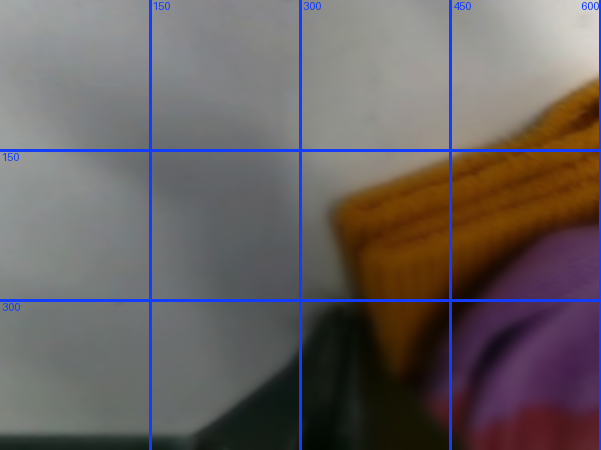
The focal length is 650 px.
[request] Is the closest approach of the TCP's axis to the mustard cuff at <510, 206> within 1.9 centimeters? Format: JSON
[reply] {"value": false}
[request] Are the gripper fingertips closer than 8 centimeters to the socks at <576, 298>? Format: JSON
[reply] {"value": true}
